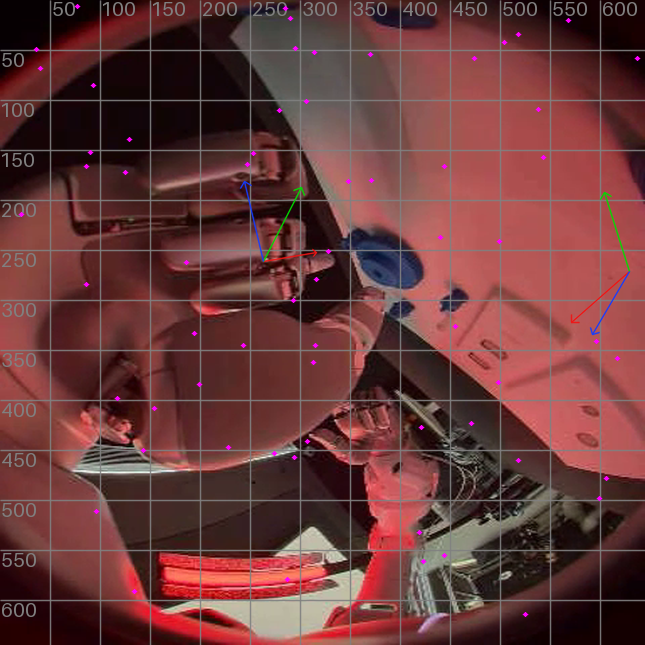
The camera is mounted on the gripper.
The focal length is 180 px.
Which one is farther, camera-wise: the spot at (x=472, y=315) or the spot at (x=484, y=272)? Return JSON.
{"value": "spot at (x=472, y=315)"}
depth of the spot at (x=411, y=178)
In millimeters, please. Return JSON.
{"value_mm": 89}
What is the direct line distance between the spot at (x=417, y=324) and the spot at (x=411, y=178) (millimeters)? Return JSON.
{"value_mm": 197}
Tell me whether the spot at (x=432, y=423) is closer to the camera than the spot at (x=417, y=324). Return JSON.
{"value": false}
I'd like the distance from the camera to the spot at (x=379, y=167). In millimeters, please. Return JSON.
{"value_mm": 98}
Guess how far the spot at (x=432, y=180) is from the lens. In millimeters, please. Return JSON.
{"value_mm": 81}
